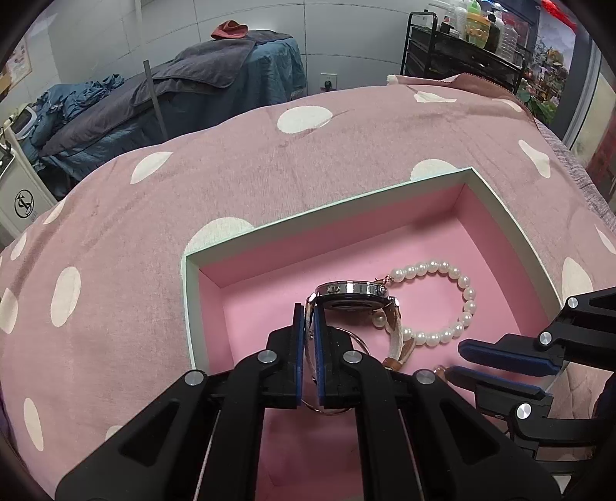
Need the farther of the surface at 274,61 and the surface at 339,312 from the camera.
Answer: The surface at 274,61
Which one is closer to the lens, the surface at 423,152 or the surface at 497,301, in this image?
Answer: The surface at 497,301
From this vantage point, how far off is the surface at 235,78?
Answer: Approx. 20.2 in
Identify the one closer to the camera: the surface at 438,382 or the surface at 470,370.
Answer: The surface at 438,382
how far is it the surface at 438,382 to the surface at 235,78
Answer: Approx. 28.9 in
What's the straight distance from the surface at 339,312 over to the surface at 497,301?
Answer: Approx. 4.8 in
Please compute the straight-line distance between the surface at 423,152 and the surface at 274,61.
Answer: Approx. 25.1 in
